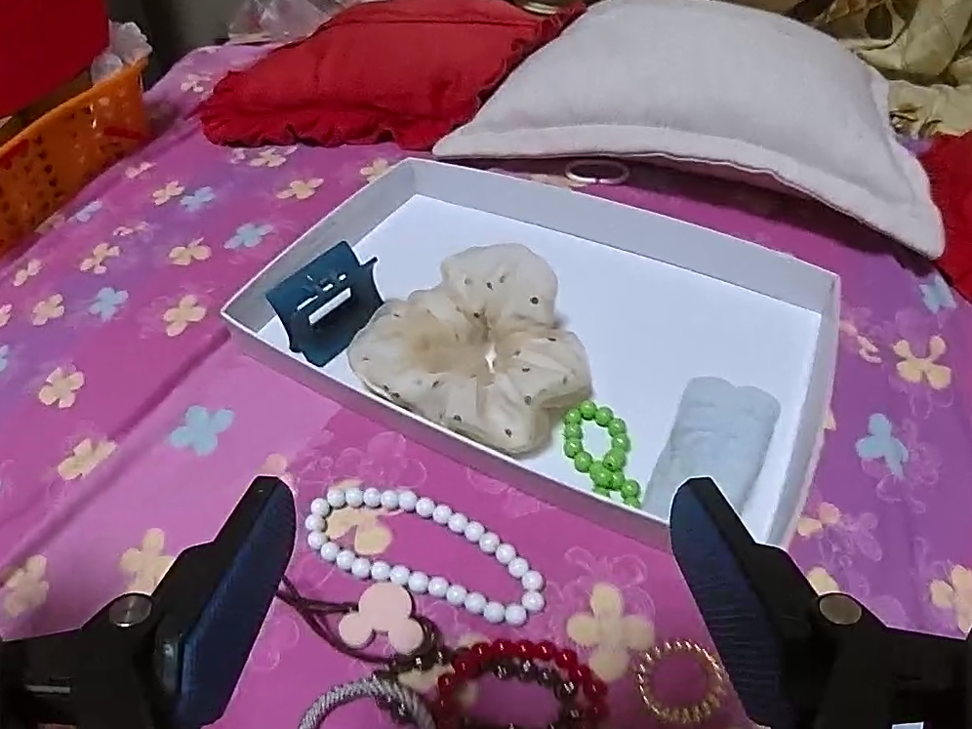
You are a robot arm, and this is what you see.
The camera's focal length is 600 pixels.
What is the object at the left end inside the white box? It is a dark blue hair claw clip.
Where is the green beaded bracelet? In the white box
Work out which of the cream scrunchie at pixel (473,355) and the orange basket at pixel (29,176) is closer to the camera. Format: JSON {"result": "cream scrunchie"}
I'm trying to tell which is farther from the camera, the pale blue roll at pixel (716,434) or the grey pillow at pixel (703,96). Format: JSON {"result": "grey pillow"}
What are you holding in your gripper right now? Nothing
